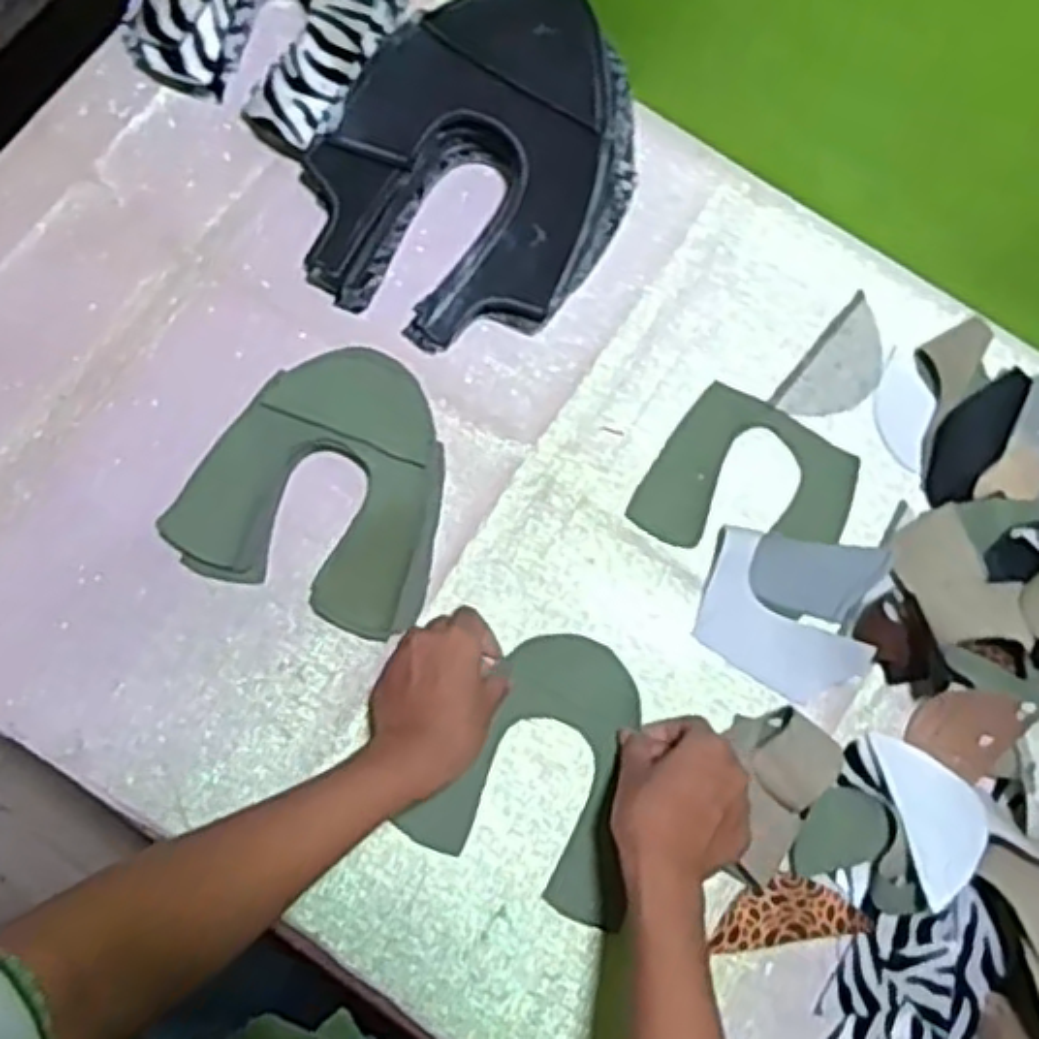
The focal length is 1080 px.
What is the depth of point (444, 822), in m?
0.67
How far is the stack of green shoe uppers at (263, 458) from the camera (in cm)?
69.6
